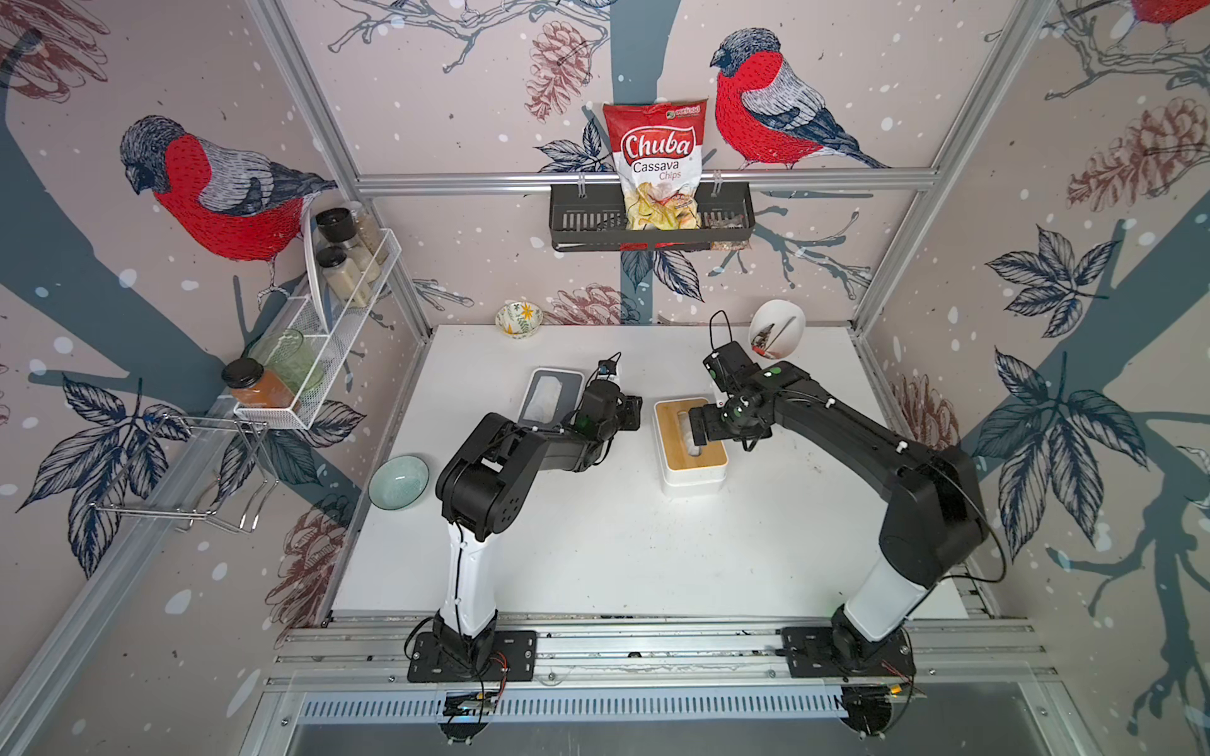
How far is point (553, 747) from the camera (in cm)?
67.5
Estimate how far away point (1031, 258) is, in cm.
74.9
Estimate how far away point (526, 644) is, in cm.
74.8
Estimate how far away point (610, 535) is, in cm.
87.7
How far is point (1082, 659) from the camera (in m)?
0.682
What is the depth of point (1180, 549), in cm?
56.8
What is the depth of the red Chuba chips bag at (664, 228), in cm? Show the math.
Opposite edges: (625, 229), (702, 228)
Actual span ~ 14.9 cm
Apparent span = sqrt((702 - 625)**2 + (229 - 228)**2) = 77 px
Focal length ~ 460 px
Depth = focal length * actual span / apparent span = 460 * 14.9 / 77 = 89.0 cm
